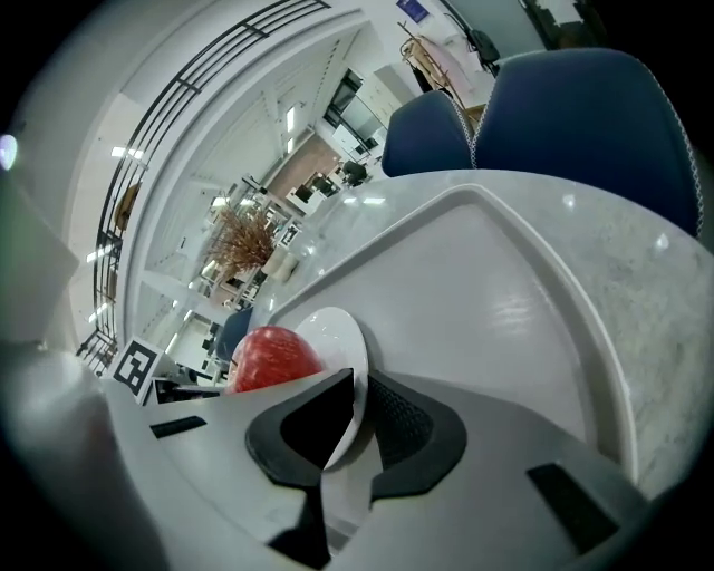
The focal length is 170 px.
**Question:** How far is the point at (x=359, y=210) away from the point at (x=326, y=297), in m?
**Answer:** 0.235

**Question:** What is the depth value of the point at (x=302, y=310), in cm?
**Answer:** 25.6

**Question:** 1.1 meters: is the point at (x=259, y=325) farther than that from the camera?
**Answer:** no

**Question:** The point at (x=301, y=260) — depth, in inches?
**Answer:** 19.2

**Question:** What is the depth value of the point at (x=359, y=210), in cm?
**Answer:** 35.7

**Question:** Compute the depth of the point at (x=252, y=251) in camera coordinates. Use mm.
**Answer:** 418

